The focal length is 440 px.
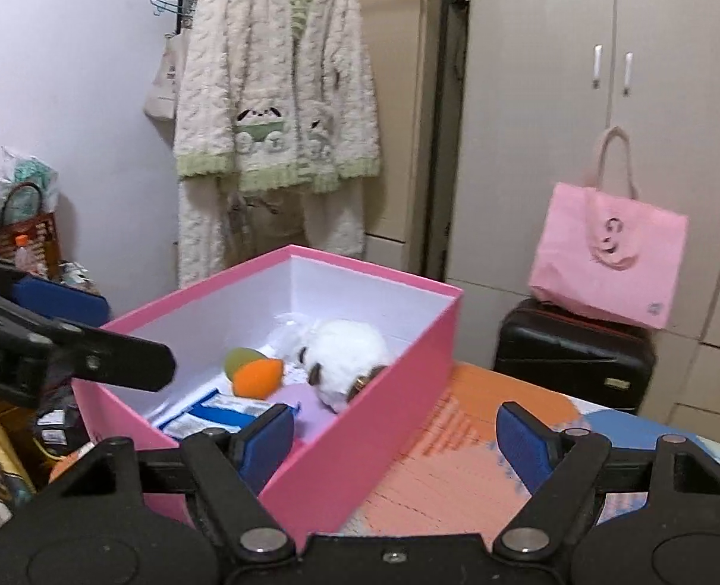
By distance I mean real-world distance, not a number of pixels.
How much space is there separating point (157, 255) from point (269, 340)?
1.21m

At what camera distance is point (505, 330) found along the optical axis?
0.90 meters

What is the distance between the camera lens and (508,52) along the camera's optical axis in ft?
2.90

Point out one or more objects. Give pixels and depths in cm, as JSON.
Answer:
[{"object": "cream fleece robe", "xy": [276, 97], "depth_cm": 92.6}]

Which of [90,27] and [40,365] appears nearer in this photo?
[40,365]

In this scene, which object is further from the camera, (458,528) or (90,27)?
(90,27)

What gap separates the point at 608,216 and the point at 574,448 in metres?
0.90

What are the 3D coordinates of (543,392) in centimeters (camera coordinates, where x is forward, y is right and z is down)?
(43.7, 19.5, 10.6)

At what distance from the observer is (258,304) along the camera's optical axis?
1.514 feet

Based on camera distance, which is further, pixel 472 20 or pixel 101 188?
pixel 101 188

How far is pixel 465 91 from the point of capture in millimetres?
969

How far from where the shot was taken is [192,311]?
378 mm

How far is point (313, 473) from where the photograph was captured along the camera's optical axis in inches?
8.45

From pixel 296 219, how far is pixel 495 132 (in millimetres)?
713

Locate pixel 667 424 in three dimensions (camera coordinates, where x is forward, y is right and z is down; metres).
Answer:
(0.950, 0.830, 0.351)

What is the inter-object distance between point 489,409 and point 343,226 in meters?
0.96

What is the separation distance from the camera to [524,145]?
3.093 feet

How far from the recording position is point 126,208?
4.421ft
